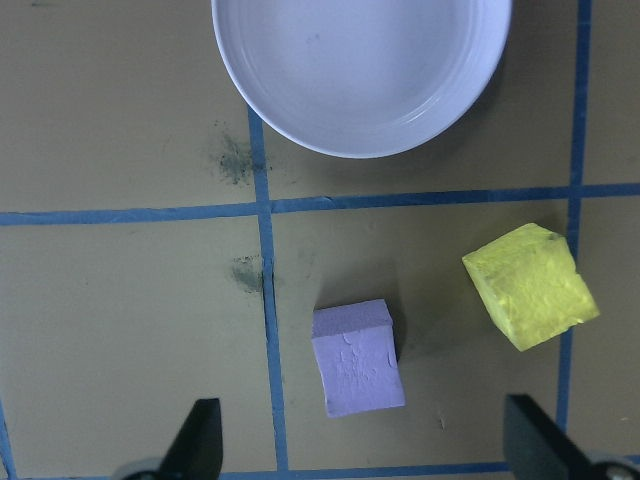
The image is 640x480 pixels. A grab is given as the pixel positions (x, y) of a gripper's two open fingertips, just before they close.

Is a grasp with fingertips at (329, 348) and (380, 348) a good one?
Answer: No

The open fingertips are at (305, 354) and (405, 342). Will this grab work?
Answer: Yes

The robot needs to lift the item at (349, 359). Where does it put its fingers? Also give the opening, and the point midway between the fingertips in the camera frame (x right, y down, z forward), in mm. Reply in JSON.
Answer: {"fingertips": [[308, 362], [406, 344]], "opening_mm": 75, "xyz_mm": [24, 88, 349]}

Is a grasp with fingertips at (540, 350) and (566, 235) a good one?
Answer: No

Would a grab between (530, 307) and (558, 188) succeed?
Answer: No

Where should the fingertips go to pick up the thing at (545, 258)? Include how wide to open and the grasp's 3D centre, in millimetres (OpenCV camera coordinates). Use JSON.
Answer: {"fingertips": [[473, 305], [575, 258]], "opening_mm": 80, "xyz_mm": [146, 33, 340]}

